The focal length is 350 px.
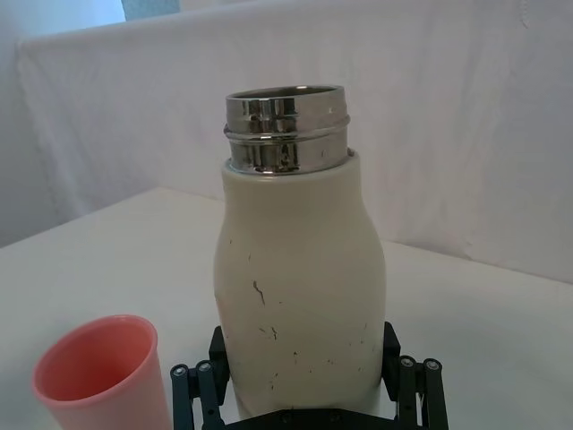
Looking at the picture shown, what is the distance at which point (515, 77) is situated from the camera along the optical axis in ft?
1.049

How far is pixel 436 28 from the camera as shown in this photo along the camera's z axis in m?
0.338

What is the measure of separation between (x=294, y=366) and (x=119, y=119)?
68.6 centimetres

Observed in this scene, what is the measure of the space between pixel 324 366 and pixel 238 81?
0.451 m

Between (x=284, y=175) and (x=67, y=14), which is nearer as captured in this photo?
(x=284, y=175)

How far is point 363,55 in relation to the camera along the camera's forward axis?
388 millimetres

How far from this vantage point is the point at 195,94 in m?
0.545

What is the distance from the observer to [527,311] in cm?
33.7

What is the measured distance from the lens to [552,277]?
1.227ft

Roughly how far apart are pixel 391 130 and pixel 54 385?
38.1 cm

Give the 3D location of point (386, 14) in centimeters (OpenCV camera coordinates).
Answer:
(9.9, -21.1, 35.8)

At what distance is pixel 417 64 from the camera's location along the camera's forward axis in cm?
36.1

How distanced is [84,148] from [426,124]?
73.6 centimetres

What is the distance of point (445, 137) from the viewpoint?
37.5 cm

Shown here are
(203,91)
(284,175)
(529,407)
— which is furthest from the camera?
(203,91)

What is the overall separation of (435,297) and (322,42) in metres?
0.311

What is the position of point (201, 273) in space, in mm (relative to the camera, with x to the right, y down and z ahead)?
(-107, 65, 432)

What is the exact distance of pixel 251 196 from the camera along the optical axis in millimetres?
105

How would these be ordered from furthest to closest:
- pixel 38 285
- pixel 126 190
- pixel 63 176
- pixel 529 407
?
pixel 63 176 > pixel 126 190 > pixel 38 285 > pixel 529 407

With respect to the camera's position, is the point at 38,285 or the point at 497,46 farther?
the point at 38,285

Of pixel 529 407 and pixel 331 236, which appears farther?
pixel 529 407

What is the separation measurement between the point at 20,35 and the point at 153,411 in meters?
0.911

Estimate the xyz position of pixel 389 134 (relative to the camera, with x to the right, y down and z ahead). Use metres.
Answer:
(0.117, -0.100, 0.409)
